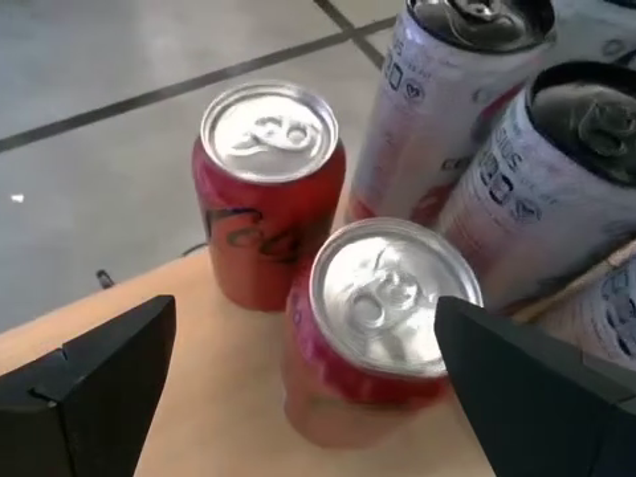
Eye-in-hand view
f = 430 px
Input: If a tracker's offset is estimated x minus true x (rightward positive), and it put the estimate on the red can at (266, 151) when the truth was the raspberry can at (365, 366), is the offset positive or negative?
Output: negative
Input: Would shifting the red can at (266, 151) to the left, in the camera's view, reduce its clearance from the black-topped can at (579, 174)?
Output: no
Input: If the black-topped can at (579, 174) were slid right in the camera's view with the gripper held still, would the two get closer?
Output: no
